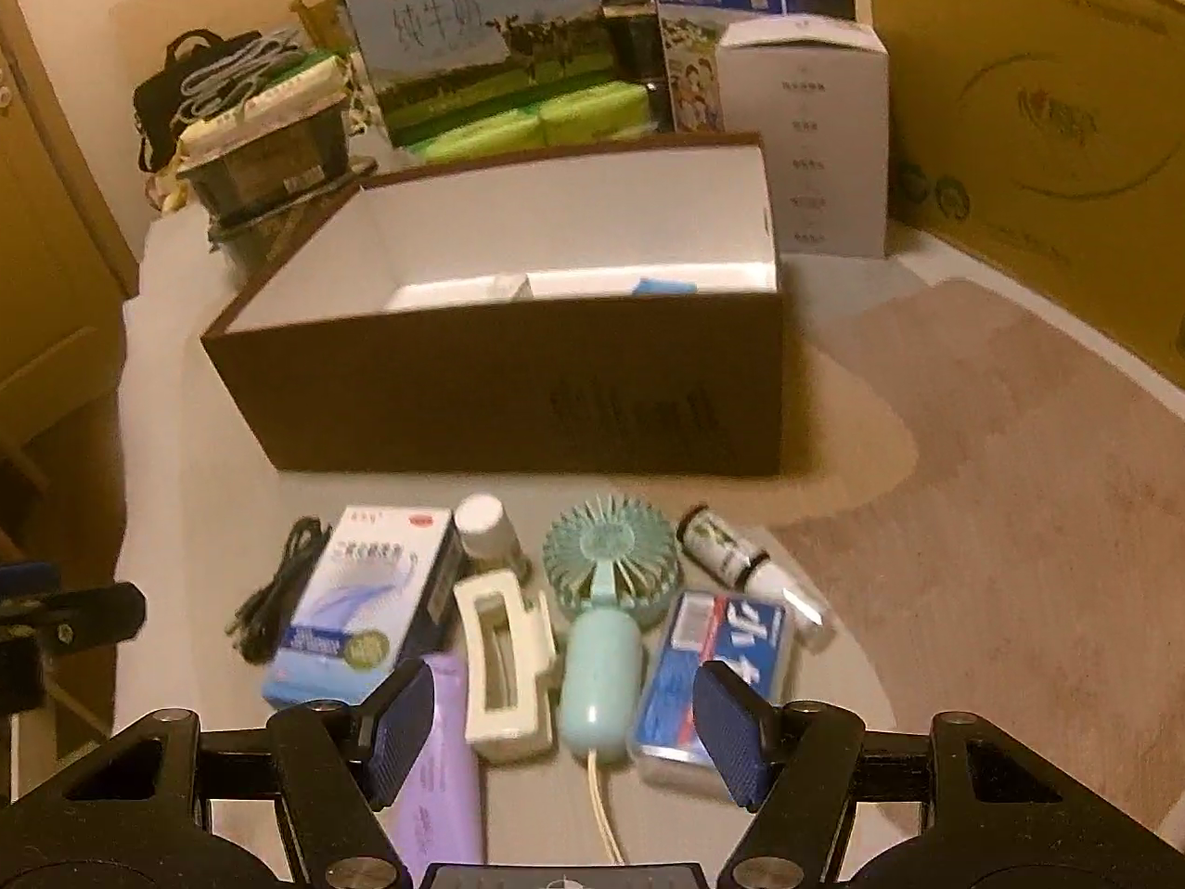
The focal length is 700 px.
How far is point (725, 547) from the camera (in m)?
0.321
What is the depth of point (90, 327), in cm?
156.8
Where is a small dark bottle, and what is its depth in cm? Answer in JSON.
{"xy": [718, 548], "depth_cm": 32.2}
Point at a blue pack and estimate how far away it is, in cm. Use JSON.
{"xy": [672, 688], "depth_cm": 26.9}
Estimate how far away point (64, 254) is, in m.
1.411
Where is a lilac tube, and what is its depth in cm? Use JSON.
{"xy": [439, 784], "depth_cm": 27.0}
